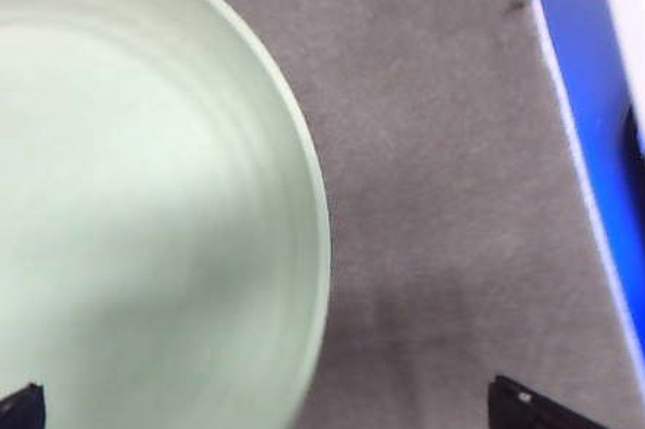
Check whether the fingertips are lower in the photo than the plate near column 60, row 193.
Yes.
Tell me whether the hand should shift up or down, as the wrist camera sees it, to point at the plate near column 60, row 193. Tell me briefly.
Up, in the image.
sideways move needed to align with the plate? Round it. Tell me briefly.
Probably 7 centimeters left.
